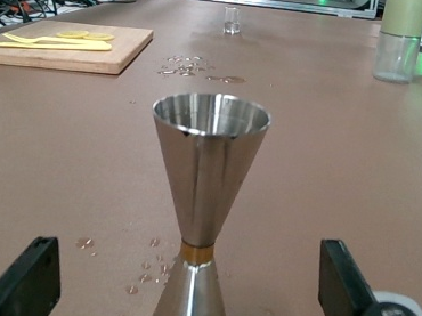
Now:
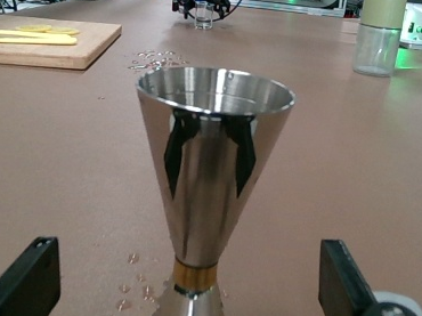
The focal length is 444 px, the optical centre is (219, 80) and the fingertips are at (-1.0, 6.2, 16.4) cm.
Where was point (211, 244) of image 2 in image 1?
[207, 229]
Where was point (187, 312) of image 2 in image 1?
[190, 280]
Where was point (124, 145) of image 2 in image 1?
[151, 146]
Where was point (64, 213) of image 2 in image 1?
[99, 204]
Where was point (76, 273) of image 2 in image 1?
[108, 252]
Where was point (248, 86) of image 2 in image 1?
[238, 108]
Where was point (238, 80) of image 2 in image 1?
[231, 103]
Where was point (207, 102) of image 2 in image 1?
[206, 120]
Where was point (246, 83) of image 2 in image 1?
[237, 106]
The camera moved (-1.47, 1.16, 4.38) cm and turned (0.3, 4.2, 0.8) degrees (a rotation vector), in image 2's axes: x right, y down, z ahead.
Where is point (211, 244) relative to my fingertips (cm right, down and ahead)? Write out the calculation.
Match in image 1: (207, 229)
Lens distortion: small
Without the rotation = (207, 229) rotated by (-0.3, -4.2, -0.8) degrees = (176, 233)
Parallax in x = 176 − 211 = -35 px
Pixels from centre = 176 − 219 = -43 px
Depth = (focal length × move right − pixels from centre × move ahead) / parallax = (444 × (-1.47) − (-43) × 4.38) / (-35) = (-652.68 − (-188.34)) / (-35) = -464.34 / (-35) = 13.3 cm
Right of the camera = (x − centre x) × depth / focal length = (211 − 219) × 13.3 / 444 = -0.2 cm
Down from the camera = (y − centre y) × depth / focal length = (244 − 80) × 13.3 / 444 = 4.9 cm
From the fingertips = (right, down, depth) − fingertips = (-0.2, 4.9, 13.3) − (-1.0, 6.2, 16.4) = (0.8, -1.3, -3.1) cm
Is that point where the fingertips would close? maybe
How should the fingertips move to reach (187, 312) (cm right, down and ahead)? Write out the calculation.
Match in image 1: (190, 280)
Lens distortion: small
Without the rotation = (190, 280) rotated by (-0.3, -4.2, -0.8) degrees = (160, 285)
Parallax in x = 160 − 187 = -27 px
Pixels from centre = 160 − 219 = -59 px
Depth = (focal length × move right − pixels from centre × move ahead) / parallax = (444 × (-1.47) − (-59) × 4.38) / (-27) = (-652.68 − (-258.42)) / (-27) = -394.26 / (-27) = 14.6 cm
Right of the camera = (x − centre x) × depth / focal length = (187 − 219) × 14.6 / 444 = -1.1 cm
Down from the camera = (y − centre y) × depth / focal length = (312 − 80) × 14.6 / 444 = 7.6 cm
From the fingertips = (right, down, depth) − fingertips = (-1.1, 7.6, 14.6) − (-1.0, 6.2, 16.4) = (-0.1, 1.4, -1.8) cm
Is that point where the fingertips would close? maybe
